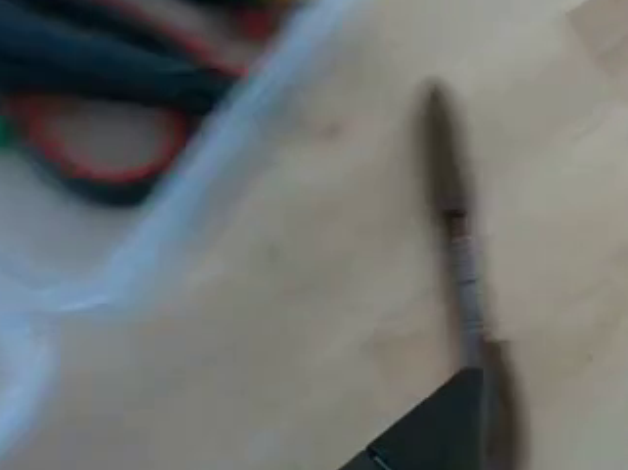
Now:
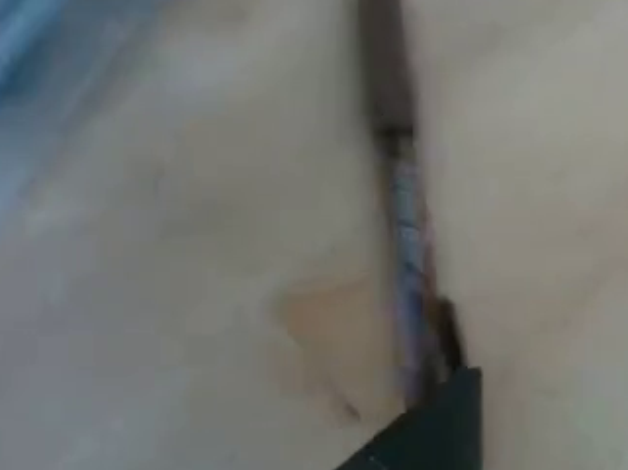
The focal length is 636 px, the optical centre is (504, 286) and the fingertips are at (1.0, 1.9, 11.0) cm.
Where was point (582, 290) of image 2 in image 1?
[599, 332]
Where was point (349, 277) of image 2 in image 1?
[423, 324]
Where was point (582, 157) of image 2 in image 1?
[592, 230]
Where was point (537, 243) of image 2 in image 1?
[563, 297]
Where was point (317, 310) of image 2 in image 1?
[399, 350]
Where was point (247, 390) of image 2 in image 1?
[347, 413]
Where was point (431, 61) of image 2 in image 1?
[479, 162]
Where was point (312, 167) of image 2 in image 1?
[392, 241]
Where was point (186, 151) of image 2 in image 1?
[299, 230]
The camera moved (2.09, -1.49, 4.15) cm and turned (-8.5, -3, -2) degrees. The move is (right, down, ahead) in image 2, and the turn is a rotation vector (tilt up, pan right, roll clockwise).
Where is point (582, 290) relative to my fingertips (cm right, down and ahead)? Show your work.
Same point in image 1: (599, 332)
Lens distortion: small
Corrected for the turn = (599, 332) rotated by (8.5, 3, 2) degrees = (633, 241)
Shift in x = 633 − 582 = 51 px
Pixels from centre = 633 − 504 = 129 px
Depth = (focal length × move right − pixels from centre × move ahead) / shift = (636 × 2.09 − 129 × 4.15) / 51 = (1329.24 − 535.35) / 51 = 793.89 / 51 = 15.6 cm
Right of the camera = (x − centre x) × depth / focal length = (582 − 504) × 15.6 / 636 = 1.9 cm
Down from the camera = (y − centre y) × depth / focal length = (290 − 286) × 15.6 / 636 = 0.1 cm
Offset = (right, down, depth) − fingertips = (1.9, 0.1, 15.6) − (1.0, 1.9, 11.0) = (0.9, -1.8, 4.6) cm
Between the fingers? no
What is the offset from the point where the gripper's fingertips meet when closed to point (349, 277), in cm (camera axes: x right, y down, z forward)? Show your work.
Same point in image 1: (423, 324)
Lens distortion: small
Corrected for the turn = (423, 324) rotated by (8.5, 3, 2) degrees = (457, 227)
Shift in x = 457 − 349 = 108 px
Pixels from centre = 457 − 504 = -47 px
Depth = (focal length × move right − pixels from centre × move ahead) / shift = (636 × 2.09 − (-47) × 4.15) / 108 = (1329.24 − (-195.05)) / 108 = 1524.29 / 108 = 14.1 cm
Right of the camera = (x − centre x) × depth / focal length = (349 − 504) × 14.1 / 636 = -3.4 cm
Down from the camera = (y − centre y) × depth / focal length = (277 − 286) × 14.1 / 636 = -0.2 cm
Offset = (right, down, depth) − fingertips = (-3.4, -0.2, 14.1) − (1.0, 1.9, 11.0) = (-4.4, -2.1, 3.1) cm
Between the fingers? no
